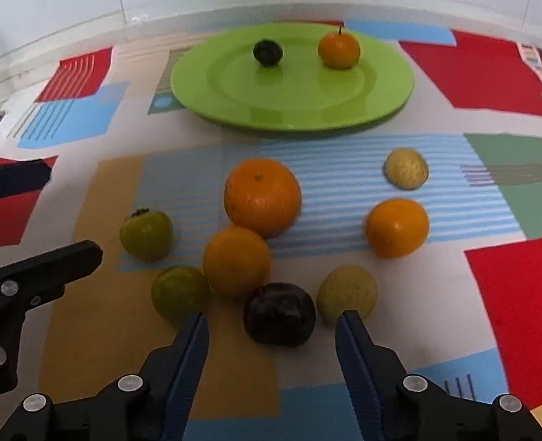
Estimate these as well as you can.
Prompt: How far away does pixel (x=93, y=20) sit from the point where this was shot?
Response: Estimated at 13.6 inches.

Prompt: Quick one: depth of pixel (x=372, y=52)?
Response: Its depth is about 12.0 inches.

Prompt: Pixel (x=47, y=305) — depth?
Response: I'd say 6.4 inches.

Prompt: Along the viewing direction, how far away is pixel (x=218, y=341)?
Response: That's 5.9 inches.

Prompt: Guess how far pixel (x=406, y=218) is from the lens.
Response: It's 6.2 inches away.

Prompt: Tell me: pixel (x=161, y=427) or pixel (x=124, y=258), which is nearer the camera?
Response: pixel (x=161, y=427)

